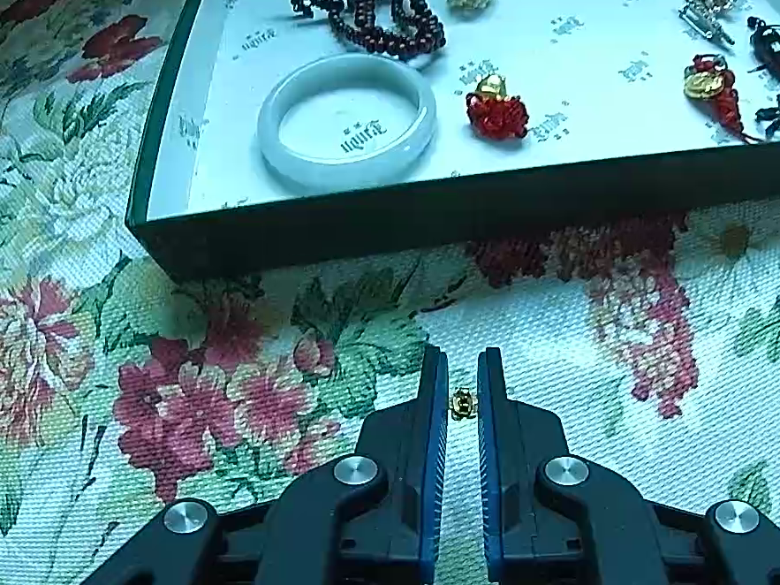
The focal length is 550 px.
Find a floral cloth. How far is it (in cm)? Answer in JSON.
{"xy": [22, 368], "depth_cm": 14.5}
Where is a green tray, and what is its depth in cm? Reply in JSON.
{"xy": [526, 209], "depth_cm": 16.8}
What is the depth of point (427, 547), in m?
0.07
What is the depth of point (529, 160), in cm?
20.0
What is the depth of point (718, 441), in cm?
14.2
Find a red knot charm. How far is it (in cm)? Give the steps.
Position in the image: (496, 112)
Edges: (475, 88), (518, 140)
Size in the image = sqrt((518 - 475)^2 + (140 - 88)^2) = 67 px
True size ≈ 2.6 cm
Distance from the camera = focal length * true size / size in the image = 550 * 2.6 / 67 = 21.3 cm
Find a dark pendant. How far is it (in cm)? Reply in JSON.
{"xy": [773, 50], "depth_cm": 23.5}
